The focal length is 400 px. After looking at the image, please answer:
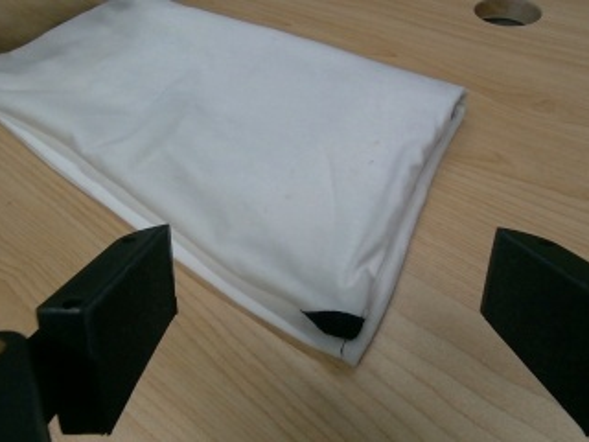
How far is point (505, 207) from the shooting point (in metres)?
0.199

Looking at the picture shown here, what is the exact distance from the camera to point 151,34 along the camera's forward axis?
1.013 ft

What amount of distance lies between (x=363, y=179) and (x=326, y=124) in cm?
4.4

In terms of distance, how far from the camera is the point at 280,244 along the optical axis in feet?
0.621

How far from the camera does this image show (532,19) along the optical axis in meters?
0.311

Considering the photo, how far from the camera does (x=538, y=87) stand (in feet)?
0.837

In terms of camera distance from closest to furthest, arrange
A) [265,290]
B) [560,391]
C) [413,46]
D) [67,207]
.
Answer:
[560,391] < [265,290] < [67,207] < [413,46]

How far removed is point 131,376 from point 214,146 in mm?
175

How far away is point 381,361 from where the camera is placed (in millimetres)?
157

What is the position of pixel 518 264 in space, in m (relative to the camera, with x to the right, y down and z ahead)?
(0.049, 0.010, 0.088)

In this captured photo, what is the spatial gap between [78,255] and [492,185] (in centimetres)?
21.6

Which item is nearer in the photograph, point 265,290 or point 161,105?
point 265,290

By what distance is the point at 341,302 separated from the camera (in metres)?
0.164

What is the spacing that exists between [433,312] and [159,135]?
0.181 meters

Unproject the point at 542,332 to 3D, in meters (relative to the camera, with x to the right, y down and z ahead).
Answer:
(0.050, 0.023, 0.081)

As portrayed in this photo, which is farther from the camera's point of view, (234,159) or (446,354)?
(234,159)

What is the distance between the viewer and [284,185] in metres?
0.213
